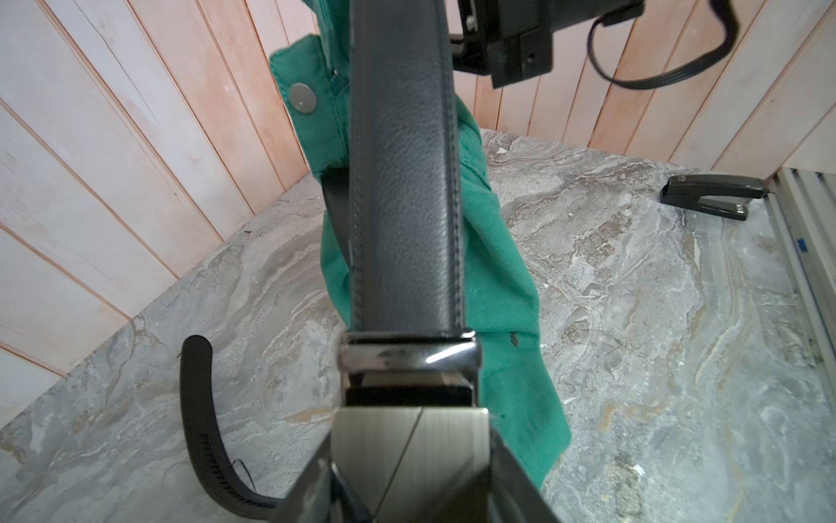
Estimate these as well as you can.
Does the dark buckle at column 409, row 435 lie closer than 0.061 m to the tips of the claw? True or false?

True.

